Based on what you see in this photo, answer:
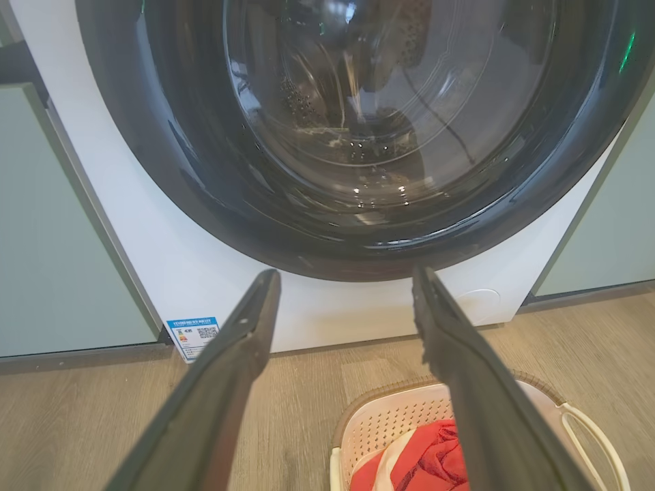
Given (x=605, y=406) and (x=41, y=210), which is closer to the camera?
(x=41, y=210)

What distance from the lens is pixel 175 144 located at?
303 millimetres

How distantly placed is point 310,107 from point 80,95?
199mm

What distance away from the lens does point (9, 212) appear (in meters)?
0.360

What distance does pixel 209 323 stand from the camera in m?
0.511

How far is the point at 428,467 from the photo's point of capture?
41.6 cm

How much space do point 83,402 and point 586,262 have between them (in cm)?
89.8

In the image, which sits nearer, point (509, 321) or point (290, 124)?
point (290, 124)

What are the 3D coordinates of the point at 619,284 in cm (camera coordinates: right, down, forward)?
(60.6, 8.2, 63.3)

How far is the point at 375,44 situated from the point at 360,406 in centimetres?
39.5

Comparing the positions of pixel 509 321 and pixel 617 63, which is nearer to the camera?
pixel 617 63

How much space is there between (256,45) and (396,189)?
0.207m

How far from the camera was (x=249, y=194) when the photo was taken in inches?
13.93

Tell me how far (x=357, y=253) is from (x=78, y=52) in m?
0.317

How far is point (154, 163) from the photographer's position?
0.305 metres

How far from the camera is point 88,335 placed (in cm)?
51.5

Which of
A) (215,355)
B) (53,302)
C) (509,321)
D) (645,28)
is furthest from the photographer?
(509,321)

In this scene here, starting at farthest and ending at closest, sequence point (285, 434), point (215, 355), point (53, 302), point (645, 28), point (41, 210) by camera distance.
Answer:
point (285, 434) → point (53, 302) → point (41, 210) → point (645, 28) → point (215, 355)

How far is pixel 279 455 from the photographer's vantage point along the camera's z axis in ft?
1.626

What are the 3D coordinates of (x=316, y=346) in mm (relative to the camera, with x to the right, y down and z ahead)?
(-18, 177, 593)

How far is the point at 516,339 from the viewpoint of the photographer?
2.086ft

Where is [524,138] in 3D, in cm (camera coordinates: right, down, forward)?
(21.1, -11.5, 33.6)

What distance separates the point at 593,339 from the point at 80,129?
0.885 meters
